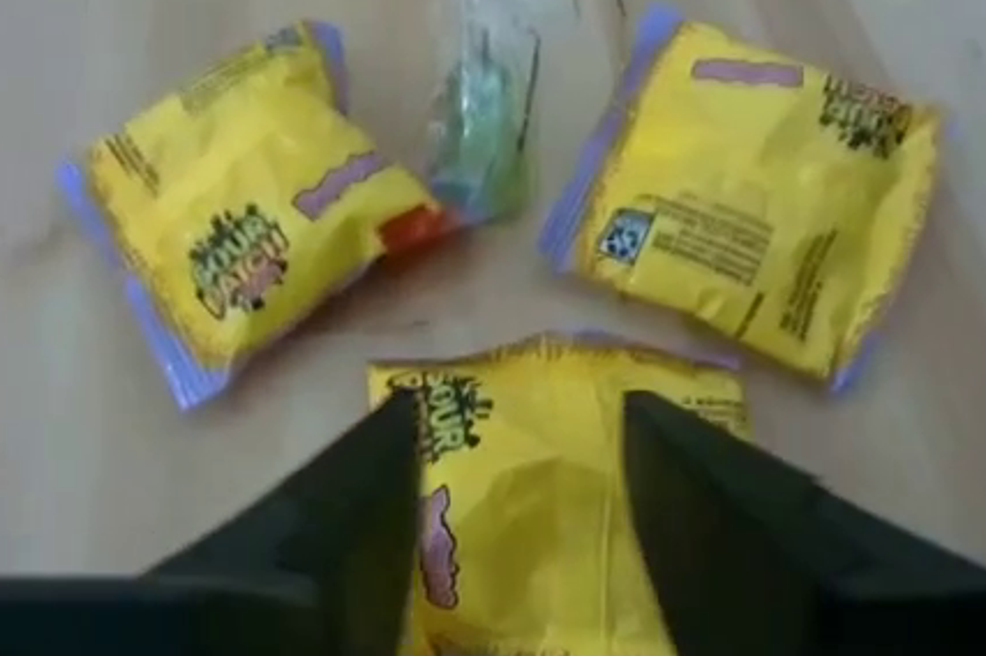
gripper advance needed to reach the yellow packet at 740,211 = 60 mm
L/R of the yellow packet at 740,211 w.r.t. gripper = Right
